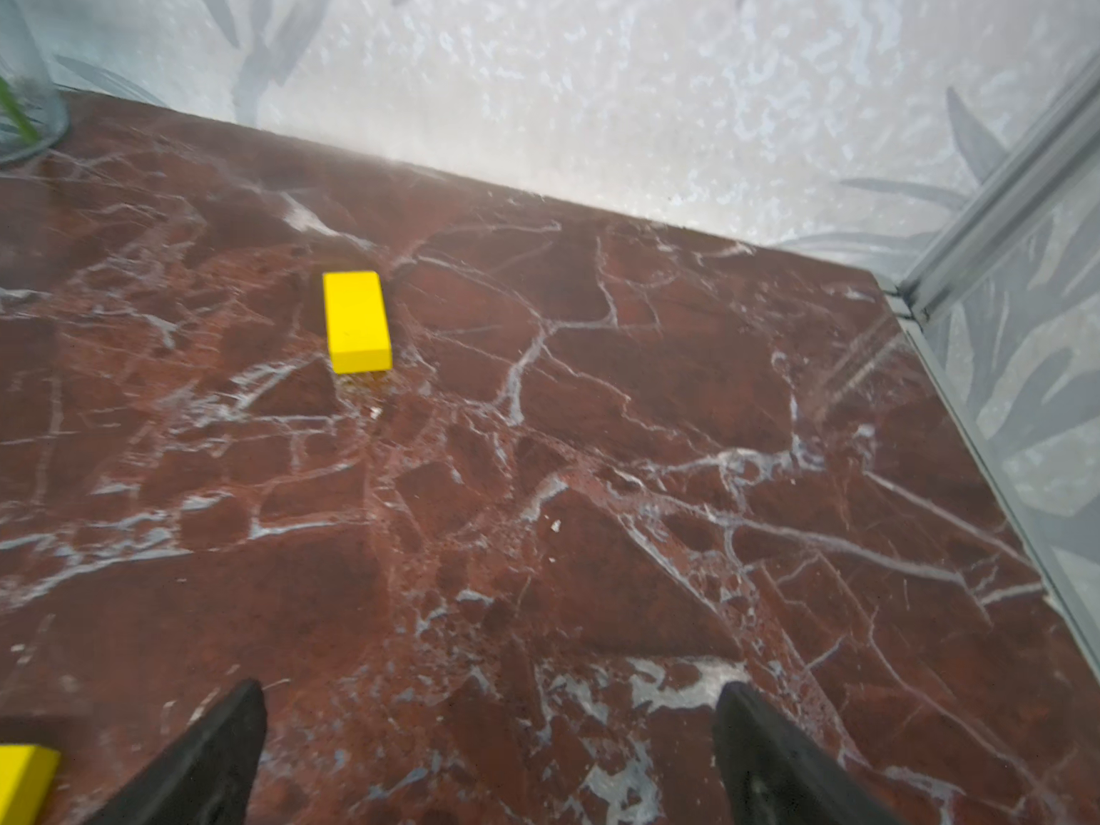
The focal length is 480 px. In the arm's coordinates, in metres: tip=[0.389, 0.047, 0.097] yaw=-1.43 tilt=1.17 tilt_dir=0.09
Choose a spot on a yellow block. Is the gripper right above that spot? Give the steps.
Yellow block: pixel (358, 331)
Going straight down, the gripper lands at: (458, 766)
Offset right in the picture ≈ -0.063 m
Offset up in the picture ≈ 0.175 m
Picture right, in the arm's axes = (cos(yaw), sin(yaw)) = (cos(-1.43), sin(-1.43)) = (0.140, -0.990)
Picture up, in the arm's axes = (-sin(yaw), cos(yaw)) = (0.990, 0.140)
Move = offset right × picture right + offset up × picture up = -0.063 × (0.140, -0.990) + 0.175 × (0.990, 0.140) = (0.164, 0.087) m
New position = tip + move = (0.389, 0.047) + (0.164, 0.087) = (0.553, 0.134) m
Length of the move = √(0.164² + 0.087²) = 0.186 m
Lined up (within 0.02 m)? 0.186 ≥ 0.02, so no
